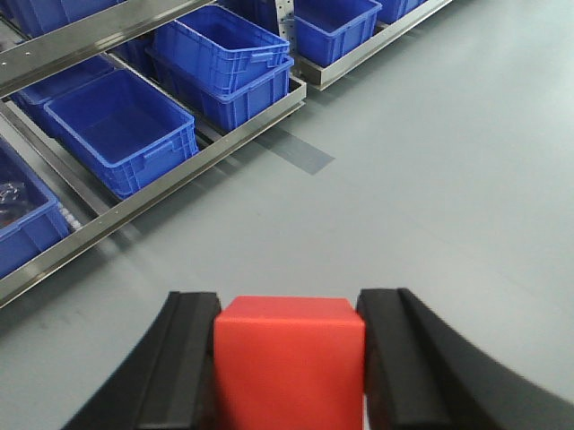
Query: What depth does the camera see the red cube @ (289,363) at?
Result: It's about 101 millimetres away.
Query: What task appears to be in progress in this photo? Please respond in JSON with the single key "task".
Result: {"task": "holding a red block-like object in the gripper, possibly to move or place it"}
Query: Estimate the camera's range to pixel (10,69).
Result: It's about 1101 millimetres away.
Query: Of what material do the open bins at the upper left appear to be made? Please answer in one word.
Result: Plastic
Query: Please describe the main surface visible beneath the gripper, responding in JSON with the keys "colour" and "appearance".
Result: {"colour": "grey", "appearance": "smooth and mostly empty"}
